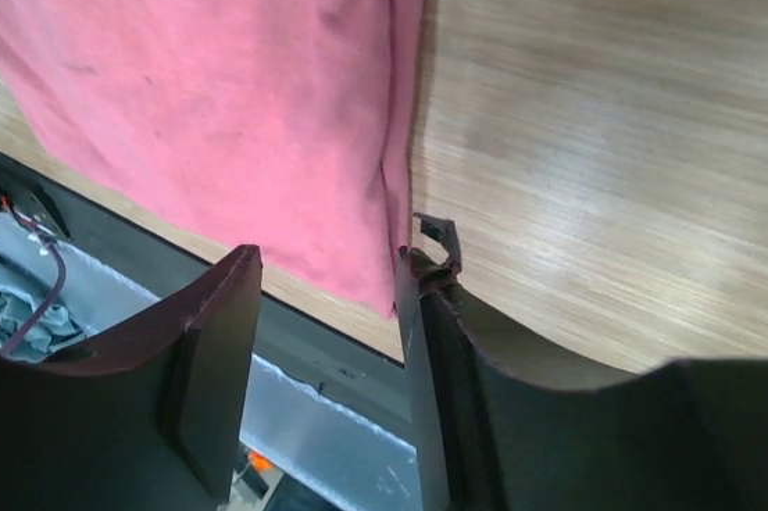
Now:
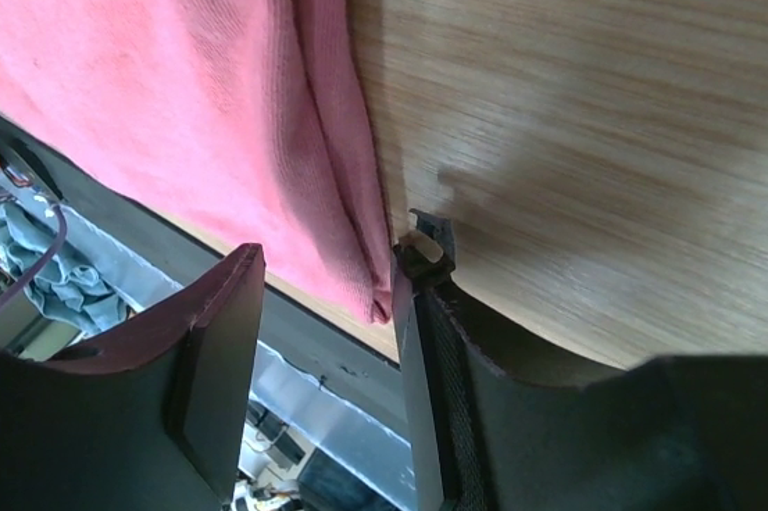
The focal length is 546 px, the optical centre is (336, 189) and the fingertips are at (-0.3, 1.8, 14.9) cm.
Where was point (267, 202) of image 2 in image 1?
[325, 229]
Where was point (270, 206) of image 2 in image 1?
[326, 232]
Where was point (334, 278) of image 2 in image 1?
[369, 284]
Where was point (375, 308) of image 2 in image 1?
[393, 310]
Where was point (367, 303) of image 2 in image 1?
[391, 302]
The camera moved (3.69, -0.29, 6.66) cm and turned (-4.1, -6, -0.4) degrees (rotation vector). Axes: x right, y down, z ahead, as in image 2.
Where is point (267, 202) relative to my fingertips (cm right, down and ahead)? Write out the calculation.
In image 1: (325, 229)
Lens distortion: small
Corrected for the turn = (325, 229) rotated by (4.1, 6, 0.4) degrees = (382, 190)
Disparity in x = 382 - 267 = 115 px
Pixels from centre = 382 - 336 = 46 px
Depth = (focal length * move right - pixels from centre * move ahead) / disparity = (546 * 3.69 - 46 * 6.66) / 115 = (2014.74 - 306.36) / 115 = 1708.38 / 115 = 14.9 cm
Right of the camera = (x - centre x) * depth / focal length = (267 - 336) * 14.9 / 546 = -1.9 cm
Down from the camera = (y - centre y) * depth / focal length = (202 - 189) * 14.9 / 546 = 0.4 cm
From the fingertips = (right, down, depth) - fingertips = (-1.9, 0.4, 14.9) - (-0.3, 1.8, 14.9) = (-1.6, -1.4, 0.0) cm
If I closed now, would that point be between the fingertips? maybe
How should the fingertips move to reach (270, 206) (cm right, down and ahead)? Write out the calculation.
In image 1: (326, 232)
Lens distortion: small
Corrected for the turn = (326, 232) rotated by (4.1, 6, 0.4) degrees = (383, 193)
Disparity in x = 383 - 270 = 113 px
Pixels from centre = 383 - 336 = 47 px
Depth = (focal length * move right - pixels from centre * move ahead) / disparity = (546 * 3.69 - 47 * 6.66) / 113 = (2014.74 - 313.02) / 113 = 1701.72 / 113 = 15.1 cm
Right of the camera = (x - centre x) * depth / focal length = (270 - 336) * 15.1 / 546 = -1.8 cm
Down from the camera = (y - centre y) * depth / focal length = (206 - 189) * 15.1 / 546 = 0.5 cm
From the fingertips = (right, down, depth) - fingertips = (-1.8, 0.5, 15.1) - (-0.3, 1.8, 14.9) = (-1.5, -1.3, 0.2) cm
If I closed now, would that point be between the fingertips? maybe
